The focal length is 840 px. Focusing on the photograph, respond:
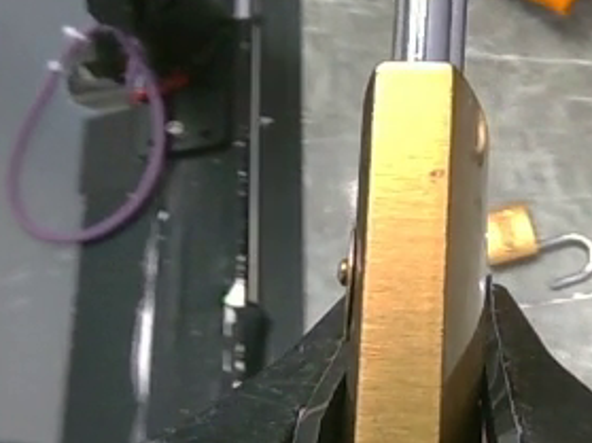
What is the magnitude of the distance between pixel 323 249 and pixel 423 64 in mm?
460

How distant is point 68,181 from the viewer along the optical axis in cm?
64.5

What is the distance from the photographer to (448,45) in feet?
0.330

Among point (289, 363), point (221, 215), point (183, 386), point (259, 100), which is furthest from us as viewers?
point (259, 100)

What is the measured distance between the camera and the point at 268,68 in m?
0.638

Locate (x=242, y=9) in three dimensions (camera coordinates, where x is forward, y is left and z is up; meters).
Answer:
(0.668, 0.040, 0.166)

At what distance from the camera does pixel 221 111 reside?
0.621 m

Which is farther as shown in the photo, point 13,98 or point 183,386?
point 13,98

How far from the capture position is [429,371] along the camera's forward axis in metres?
0.086

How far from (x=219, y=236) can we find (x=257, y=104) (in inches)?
4.21

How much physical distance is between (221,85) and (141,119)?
0.064m

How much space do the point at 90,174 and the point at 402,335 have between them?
0.575 m

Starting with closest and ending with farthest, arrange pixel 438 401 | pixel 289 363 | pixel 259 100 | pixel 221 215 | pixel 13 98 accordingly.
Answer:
1. pixel 438 401
2. pixel 289 363
3. pixel 221 215
4. pixel 259 100
5. pixel 13 98

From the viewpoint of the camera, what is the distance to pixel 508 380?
0.097m

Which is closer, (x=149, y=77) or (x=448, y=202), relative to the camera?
(x=448, y=202)

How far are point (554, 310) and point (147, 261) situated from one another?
274 millimetres

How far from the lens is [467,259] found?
0.094m

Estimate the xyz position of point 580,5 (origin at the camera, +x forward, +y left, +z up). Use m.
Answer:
(0.566, -0.201, 0.155)

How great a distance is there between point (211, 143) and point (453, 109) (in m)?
0.527

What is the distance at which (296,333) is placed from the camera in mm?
536

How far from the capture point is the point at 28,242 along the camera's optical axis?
63.2 cm

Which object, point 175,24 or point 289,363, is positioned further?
point 175,24

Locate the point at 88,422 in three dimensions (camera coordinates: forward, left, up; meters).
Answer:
(0.551, 0.125, -0.124)
